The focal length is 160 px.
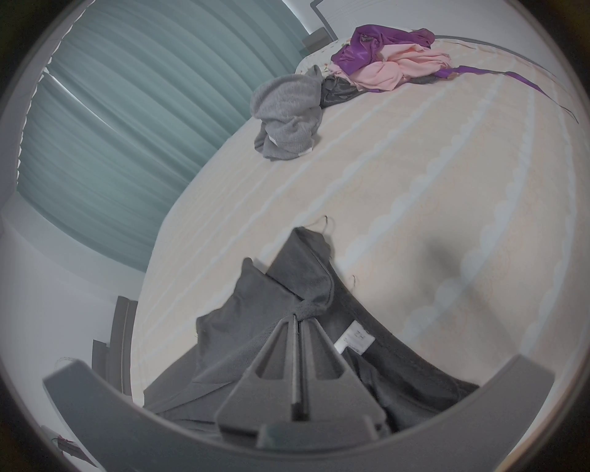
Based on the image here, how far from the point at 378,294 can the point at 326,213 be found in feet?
0.319

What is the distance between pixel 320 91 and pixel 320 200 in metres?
0.316

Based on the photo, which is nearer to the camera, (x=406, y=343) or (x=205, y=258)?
(x=406, y=343)

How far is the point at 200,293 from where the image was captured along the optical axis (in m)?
0.249

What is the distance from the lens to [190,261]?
33.4cm

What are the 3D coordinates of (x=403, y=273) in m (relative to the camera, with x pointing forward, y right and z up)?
(0.103, 0.081, -0.028)

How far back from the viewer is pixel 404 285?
99 mm

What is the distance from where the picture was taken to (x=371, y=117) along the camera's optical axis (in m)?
0.203

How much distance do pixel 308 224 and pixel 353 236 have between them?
0.054 metres

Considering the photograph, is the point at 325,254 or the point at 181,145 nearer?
the point at 325,254

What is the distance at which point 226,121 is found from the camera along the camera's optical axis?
3.536 ft

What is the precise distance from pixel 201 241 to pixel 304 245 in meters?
0.305

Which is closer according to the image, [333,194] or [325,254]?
[325,254]

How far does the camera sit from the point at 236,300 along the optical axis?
17.2cm

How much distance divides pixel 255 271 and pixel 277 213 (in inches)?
3.43

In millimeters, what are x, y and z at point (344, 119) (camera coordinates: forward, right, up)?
(242, 90, 212)

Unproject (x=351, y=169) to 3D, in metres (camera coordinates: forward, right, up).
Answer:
(0.178, 0.068, 0.080)

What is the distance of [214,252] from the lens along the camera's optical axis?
27.9 cm

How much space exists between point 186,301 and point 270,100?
427mm

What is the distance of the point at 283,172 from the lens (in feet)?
0.859

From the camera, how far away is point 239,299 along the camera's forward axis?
0.562 ft

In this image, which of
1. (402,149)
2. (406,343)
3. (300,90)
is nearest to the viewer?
(406,343)

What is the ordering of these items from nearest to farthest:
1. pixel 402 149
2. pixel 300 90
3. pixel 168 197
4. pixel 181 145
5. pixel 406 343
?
pixel 406 343
pixel 402 149
pixel 300 90
pixel 181 145
pixel 168 197
